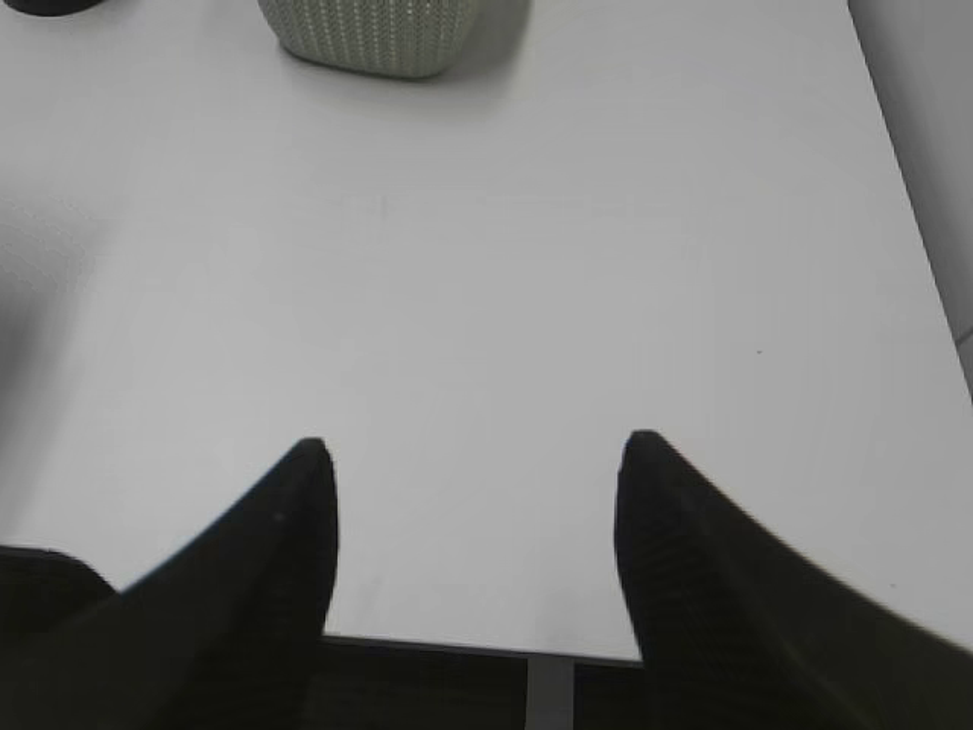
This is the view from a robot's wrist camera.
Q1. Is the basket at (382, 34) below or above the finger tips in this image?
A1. above

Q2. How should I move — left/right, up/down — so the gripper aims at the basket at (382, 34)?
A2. left 2.0 in / up 2.1 in

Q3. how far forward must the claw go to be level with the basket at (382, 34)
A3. 15.0 in

